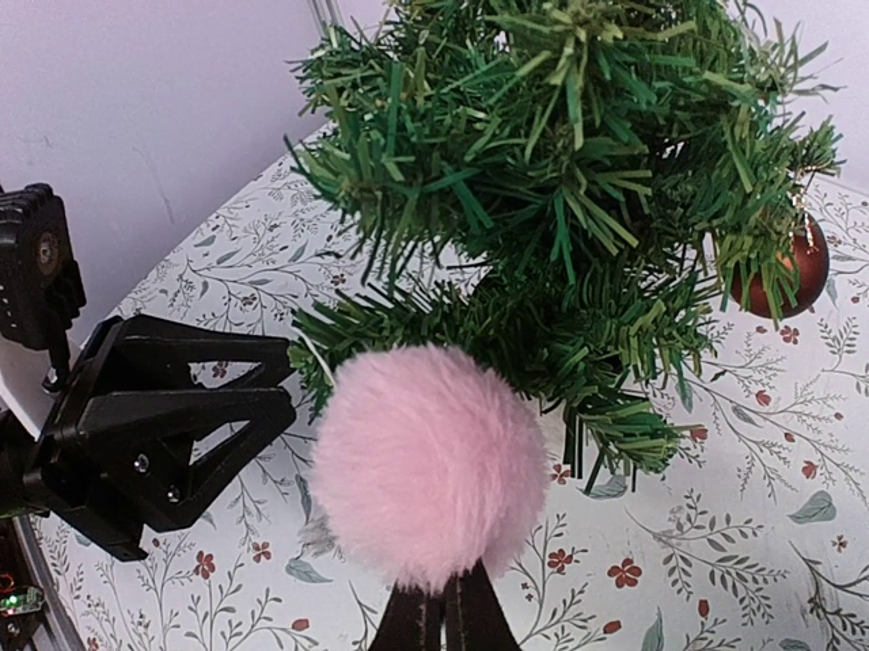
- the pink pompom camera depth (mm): 73
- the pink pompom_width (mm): 46
